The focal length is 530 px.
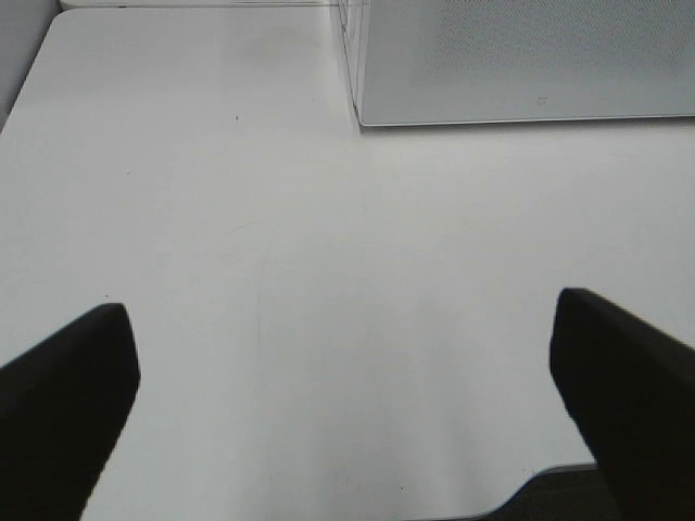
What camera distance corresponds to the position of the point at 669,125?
0.582 m

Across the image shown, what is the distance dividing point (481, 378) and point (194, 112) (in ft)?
1.290

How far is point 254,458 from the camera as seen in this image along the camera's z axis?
35.0 centimetres

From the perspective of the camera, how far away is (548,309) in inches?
16.89

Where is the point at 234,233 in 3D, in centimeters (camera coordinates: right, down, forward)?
(-9.8, -0.2, 46.8)

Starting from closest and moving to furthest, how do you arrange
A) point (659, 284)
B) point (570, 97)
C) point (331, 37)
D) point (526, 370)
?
point (526, 370), point (659, 284), point (570, 97), point (331, 37)

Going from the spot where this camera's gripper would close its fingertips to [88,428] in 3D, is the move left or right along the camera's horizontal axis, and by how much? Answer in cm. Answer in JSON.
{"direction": "left", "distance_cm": 4.8}

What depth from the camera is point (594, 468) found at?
355 millimetres

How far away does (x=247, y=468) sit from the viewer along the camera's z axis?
1.136 feet

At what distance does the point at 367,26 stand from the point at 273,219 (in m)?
0.188

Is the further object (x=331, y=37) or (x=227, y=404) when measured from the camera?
(x=331, y=37)

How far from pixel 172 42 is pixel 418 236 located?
15.87 inches

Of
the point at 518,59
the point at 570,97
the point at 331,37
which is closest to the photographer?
the point at 518,59

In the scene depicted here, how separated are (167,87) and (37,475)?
1.871 feet

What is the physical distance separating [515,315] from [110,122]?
438 millimetres

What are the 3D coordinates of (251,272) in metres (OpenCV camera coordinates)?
(-0.078, 0.030, 0.442)

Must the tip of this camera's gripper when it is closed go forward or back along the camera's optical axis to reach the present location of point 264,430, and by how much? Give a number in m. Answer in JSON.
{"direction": "forward", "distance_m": 0.241}

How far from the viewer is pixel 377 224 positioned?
1.577 ft

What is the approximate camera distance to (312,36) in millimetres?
672

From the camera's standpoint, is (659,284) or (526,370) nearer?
(526,370)

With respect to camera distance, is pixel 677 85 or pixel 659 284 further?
pixel 677 85

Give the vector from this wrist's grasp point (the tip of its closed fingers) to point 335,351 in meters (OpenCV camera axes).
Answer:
(-0.008, 0.054, 0.280)

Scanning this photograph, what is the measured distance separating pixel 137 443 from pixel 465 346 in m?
0.238

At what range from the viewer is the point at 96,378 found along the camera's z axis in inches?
4.09

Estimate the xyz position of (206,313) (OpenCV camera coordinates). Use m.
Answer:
(-0.108, 0.059, 0.418)

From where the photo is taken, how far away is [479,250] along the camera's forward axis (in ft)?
1.528

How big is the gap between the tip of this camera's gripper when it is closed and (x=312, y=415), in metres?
0.265
